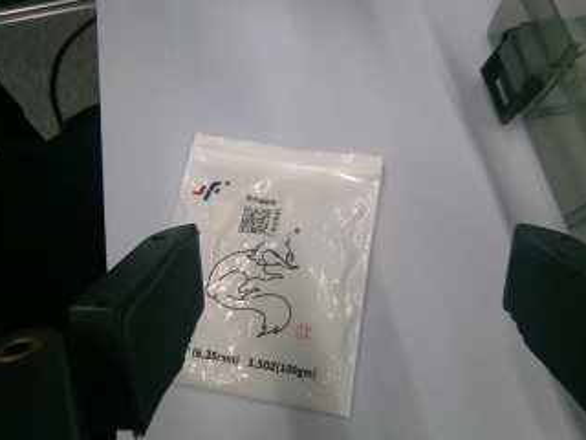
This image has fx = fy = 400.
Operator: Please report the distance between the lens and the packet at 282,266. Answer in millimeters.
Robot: 150 mm.
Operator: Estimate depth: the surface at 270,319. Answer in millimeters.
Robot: 144 mm.
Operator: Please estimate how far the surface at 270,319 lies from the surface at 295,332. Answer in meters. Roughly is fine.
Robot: 0.01 m.
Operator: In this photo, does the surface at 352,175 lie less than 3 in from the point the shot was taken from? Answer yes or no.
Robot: No.
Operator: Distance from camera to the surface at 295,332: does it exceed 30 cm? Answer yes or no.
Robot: No.
